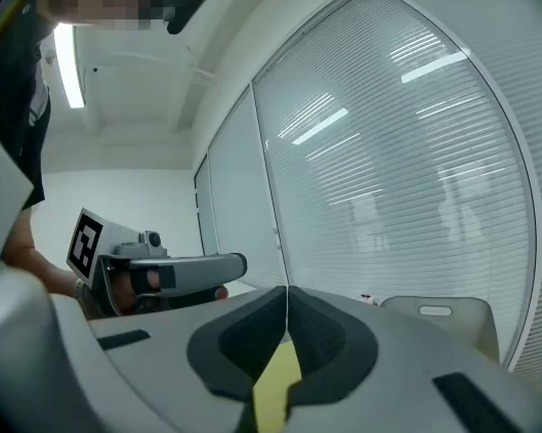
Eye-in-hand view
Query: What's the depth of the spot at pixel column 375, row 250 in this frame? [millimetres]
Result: Roughly 501 mm.
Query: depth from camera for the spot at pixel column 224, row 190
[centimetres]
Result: The depth is 145.7 cm.
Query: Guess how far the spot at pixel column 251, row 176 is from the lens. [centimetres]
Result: The spot at pixel column 251, row 176 sits about 107.8 cm away.
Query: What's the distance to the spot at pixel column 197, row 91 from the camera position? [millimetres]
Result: It's roughly 1933 mm from the lens.
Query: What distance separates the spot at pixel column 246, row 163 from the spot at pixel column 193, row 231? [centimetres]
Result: That's roughly 188.0 cm.
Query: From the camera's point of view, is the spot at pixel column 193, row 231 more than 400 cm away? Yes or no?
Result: no
